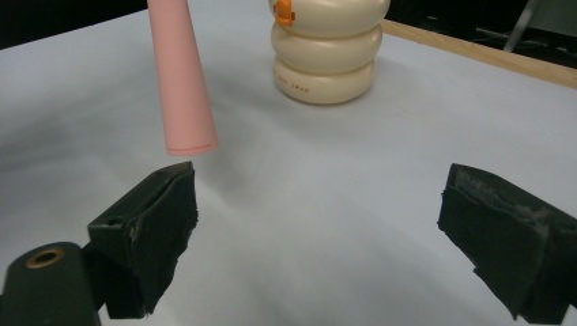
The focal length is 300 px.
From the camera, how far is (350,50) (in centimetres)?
24.6

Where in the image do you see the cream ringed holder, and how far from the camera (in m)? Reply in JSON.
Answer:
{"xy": [331, 52], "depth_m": 0.242}

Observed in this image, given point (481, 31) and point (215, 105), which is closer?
point (215, 105)

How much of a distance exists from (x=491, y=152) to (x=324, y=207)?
147 millimetres

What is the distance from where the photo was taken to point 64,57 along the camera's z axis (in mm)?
376

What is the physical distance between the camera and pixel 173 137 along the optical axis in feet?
0.518

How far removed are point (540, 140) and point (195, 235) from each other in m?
0.282

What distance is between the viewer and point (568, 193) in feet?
0.671

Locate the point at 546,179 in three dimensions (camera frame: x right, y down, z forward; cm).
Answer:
(18.8, 1.3, 21.3)

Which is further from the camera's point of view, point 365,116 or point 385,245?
point 365,116

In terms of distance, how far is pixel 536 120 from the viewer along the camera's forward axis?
0.262 metres

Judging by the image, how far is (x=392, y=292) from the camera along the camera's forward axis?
16.2 centimetres

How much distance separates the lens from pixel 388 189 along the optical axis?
0.212m

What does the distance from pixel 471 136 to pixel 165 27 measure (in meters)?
0.245

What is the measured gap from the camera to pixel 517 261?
0.067 m

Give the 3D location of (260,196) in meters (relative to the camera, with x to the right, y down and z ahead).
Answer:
(-0.020, 0.024, 0.212)

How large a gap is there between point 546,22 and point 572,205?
5.032 feet
